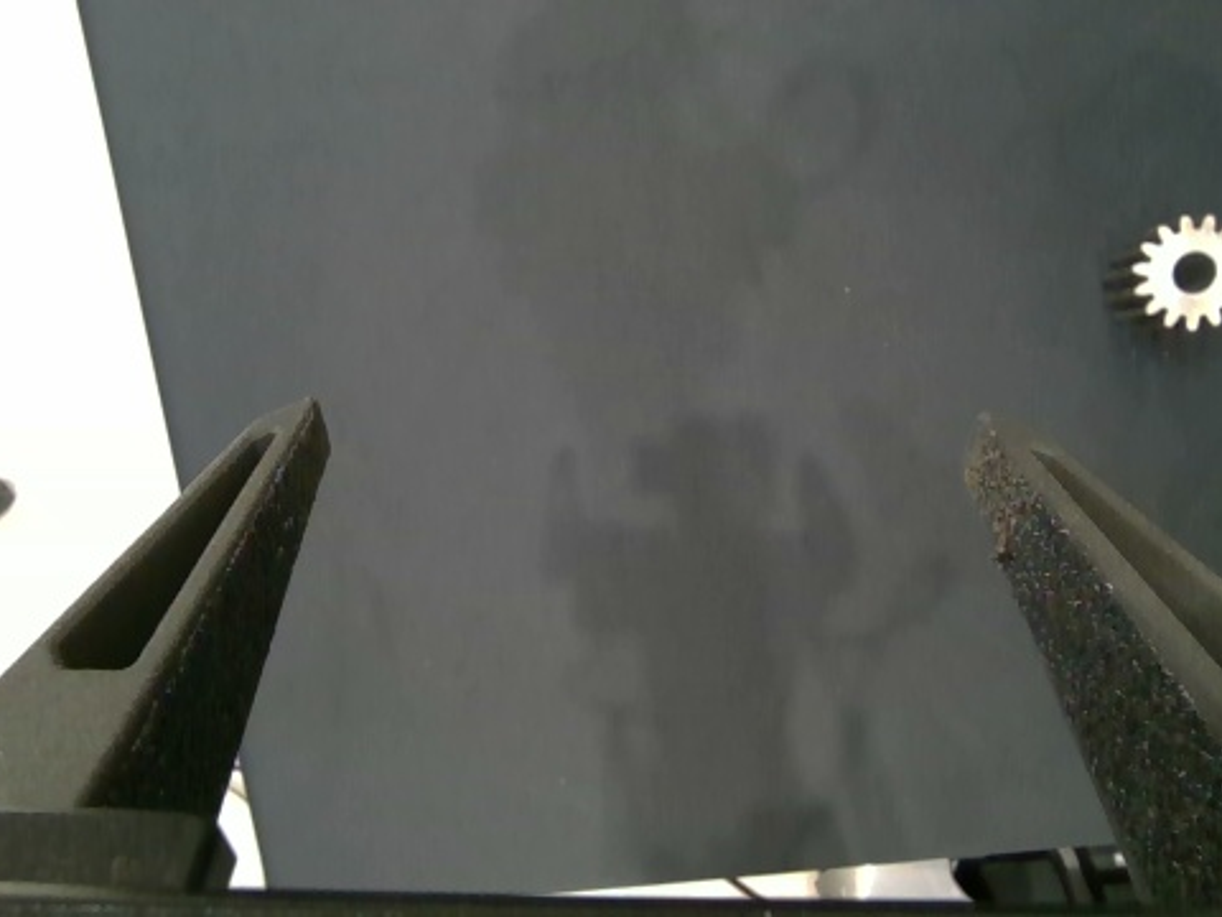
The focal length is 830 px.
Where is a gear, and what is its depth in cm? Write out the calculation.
Pixel: (1192, 268)
Edge pixels: (1195, 225), (1195, 329)
Size in pixels = 329 - 225 = 104 px
True size ≈ 3.9 cm
Distance from the camera = focal length · true size / size in pixels = 830 · 3.9 / 104 = 31.1 cm
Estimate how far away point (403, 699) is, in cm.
38.9
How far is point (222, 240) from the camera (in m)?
0.379
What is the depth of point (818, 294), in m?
0.348
